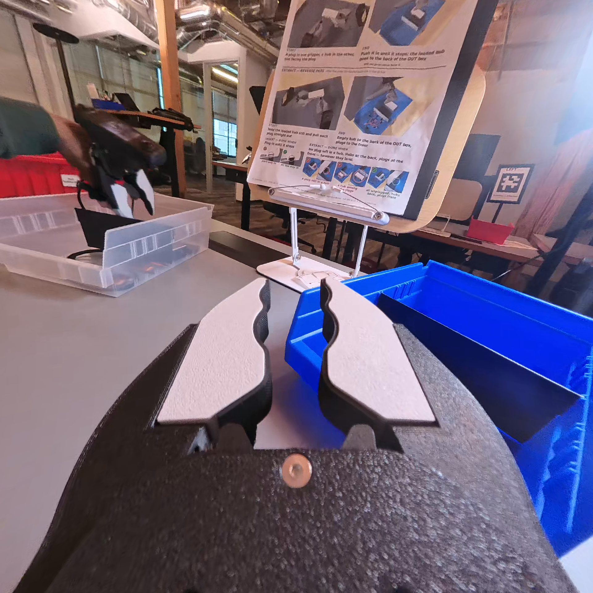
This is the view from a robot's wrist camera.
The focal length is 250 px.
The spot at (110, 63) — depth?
around 494.1 centimeters
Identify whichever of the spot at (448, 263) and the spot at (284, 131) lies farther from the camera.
the spot at (448, 263)
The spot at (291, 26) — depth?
around 41.6 centimeters
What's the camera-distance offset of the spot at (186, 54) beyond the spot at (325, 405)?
around 480.3 centimeters
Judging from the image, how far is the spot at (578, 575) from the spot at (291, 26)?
around 70.9 centimeters
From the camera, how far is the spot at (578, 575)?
around 16.3 centimeters
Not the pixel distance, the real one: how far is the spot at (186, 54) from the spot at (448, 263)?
around 635.7 centimeters
